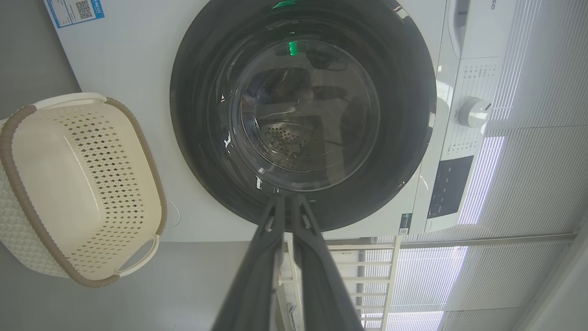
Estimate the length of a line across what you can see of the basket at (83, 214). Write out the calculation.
True size ≈ 27.7 cm
Edges: (83, 93), (83, 284)
Apparent size = 284 − 93 = 191 px
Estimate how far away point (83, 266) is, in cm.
35.8
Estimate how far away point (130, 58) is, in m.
0.395
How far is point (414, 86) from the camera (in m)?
0.362
